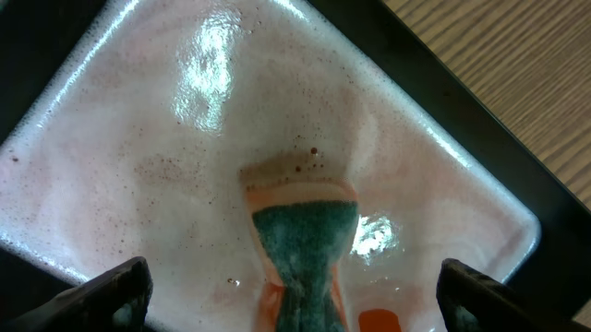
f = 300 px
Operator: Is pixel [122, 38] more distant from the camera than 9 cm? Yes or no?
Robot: yes
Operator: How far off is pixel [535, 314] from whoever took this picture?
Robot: 6.1 cm
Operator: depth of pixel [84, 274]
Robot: 14.6 cm
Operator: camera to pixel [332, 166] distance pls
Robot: 15.5 cm
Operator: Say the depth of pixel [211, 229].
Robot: 15.2 cm
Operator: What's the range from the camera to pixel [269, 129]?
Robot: 14.7 cm
